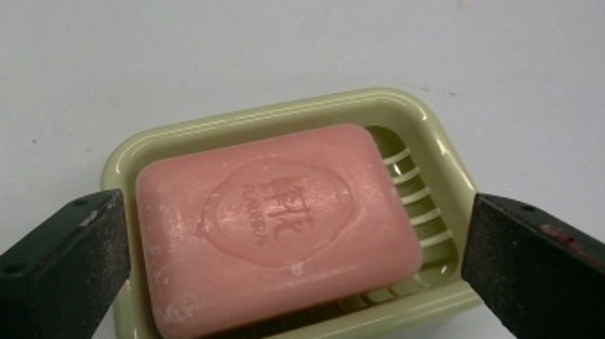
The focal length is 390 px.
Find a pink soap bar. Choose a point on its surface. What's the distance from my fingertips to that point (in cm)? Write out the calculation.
Where the fingertips would meet: at (290, 212), depth: about 11.4 cm
Pink soap bar: at (279, 235), depth: about 10.8 cm
Ahead = object depth - fingertip depth = 10.8 - 11.4 = -0.6 cm
Right of the fingertips: about -0.3 cm
Down from the fingertips: about 0.6 cm
Straight-line distance = sqrt(ahead^2 + right^2 + down^2) = sqrt((-0.6)^2 + (-0.3)^2 + 0.6^2) = 0.9 cm
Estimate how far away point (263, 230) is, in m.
0.11
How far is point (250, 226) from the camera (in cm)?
10.9
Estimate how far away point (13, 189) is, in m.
0.16
